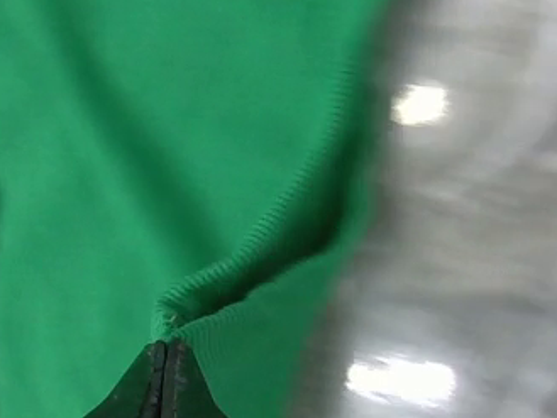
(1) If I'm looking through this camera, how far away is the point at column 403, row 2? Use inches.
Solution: Around 7.3 in.
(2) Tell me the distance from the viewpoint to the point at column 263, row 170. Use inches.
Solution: Around 7.9 in.
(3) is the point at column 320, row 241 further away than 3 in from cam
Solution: Yes.
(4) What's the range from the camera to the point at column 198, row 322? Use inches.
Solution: Around 6.7 in.
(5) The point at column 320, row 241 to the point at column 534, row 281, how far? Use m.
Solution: Around 0.056 m.
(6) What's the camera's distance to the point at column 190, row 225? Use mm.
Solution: Around 209 mm.
